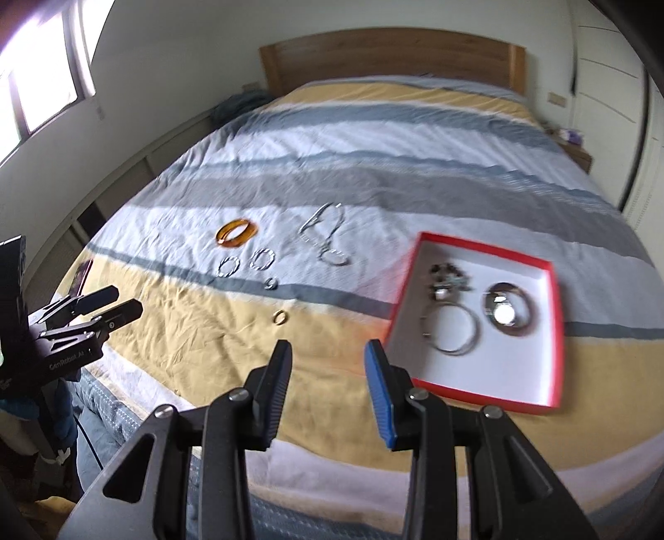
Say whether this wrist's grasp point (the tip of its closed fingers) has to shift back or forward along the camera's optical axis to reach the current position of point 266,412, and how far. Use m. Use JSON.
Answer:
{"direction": "back", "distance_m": 0.057}

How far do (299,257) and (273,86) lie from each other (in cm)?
184.7

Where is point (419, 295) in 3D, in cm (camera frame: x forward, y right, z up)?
(30.6, 11.5, -2.1)

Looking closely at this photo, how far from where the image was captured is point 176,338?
1.029 feet

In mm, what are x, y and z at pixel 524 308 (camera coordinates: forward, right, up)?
(262, 259, -37)

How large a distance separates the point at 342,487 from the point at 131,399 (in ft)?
1.003

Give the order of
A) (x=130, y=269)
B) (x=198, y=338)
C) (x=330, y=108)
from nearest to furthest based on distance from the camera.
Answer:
1. (x=198, y=338)
2. (x=130, y=269)
3. (x=330, y=108)

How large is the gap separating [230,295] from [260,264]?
0.221 ft

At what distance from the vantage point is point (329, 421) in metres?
0.225

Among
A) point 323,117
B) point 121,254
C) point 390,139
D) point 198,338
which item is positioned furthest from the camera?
point 323,117

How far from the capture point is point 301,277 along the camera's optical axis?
348 millimetres

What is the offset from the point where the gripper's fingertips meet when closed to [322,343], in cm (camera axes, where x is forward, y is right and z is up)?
(15.0, -0.8, -3.5)

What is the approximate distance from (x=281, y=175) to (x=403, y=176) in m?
0.289

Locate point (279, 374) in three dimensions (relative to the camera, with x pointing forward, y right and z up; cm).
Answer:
(9.4, -1.9, -3.7)

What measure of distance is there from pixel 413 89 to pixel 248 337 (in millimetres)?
1414

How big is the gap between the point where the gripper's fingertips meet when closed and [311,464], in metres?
0.150

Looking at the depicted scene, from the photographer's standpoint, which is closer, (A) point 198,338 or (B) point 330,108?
(A) point 198,338

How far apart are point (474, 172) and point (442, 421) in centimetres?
60.0

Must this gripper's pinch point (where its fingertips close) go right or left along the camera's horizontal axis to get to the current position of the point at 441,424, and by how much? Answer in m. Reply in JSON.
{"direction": "right", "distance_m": 0.032}

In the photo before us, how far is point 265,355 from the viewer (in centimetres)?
28.0

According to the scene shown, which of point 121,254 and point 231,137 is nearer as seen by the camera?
point 121,254

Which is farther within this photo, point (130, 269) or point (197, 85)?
point (197, 85)

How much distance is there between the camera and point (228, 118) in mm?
1516

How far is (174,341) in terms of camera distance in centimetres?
31.2

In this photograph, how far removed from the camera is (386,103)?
996 mm

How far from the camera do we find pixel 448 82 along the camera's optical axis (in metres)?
1.007

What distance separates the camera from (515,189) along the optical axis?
0.424m
